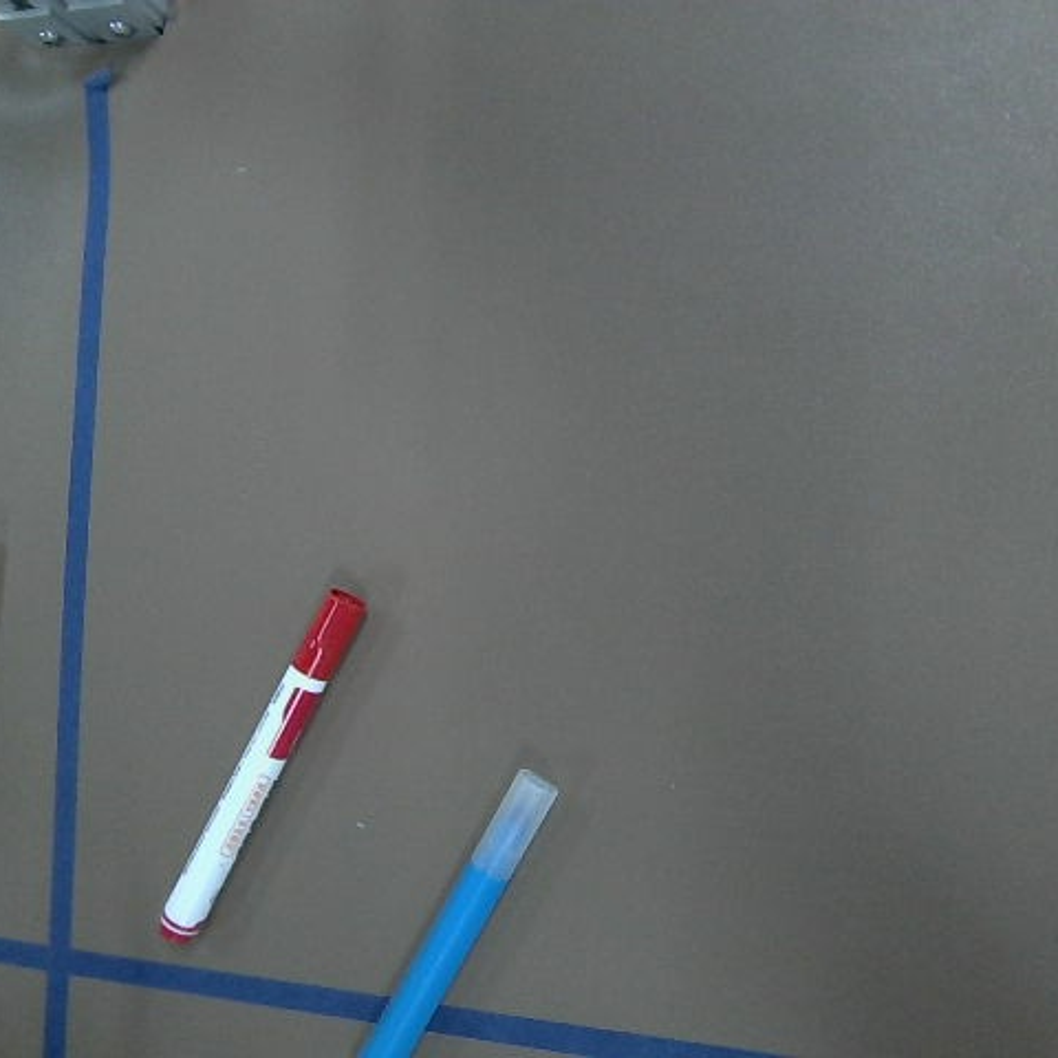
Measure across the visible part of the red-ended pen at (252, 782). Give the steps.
True size ≈ 14.4 cm
Edge pixels: (170, 940), (350, 596)
Size in pixels = √((350 - 170)² + (940 - 596)²) = 388 px
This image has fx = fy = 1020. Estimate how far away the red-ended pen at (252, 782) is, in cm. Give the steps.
Depth = focal length × true size / size in pixels = 1020 × 14.4 / 388 = 37.9 cm
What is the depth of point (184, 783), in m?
0.39
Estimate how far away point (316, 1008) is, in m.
0.37
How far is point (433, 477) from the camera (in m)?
0.37
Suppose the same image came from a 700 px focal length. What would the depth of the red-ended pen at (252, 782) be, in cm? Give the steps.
Depth = focal length × true size / size in pixels = 700 × 14.4 / 388 = 26.0 cm
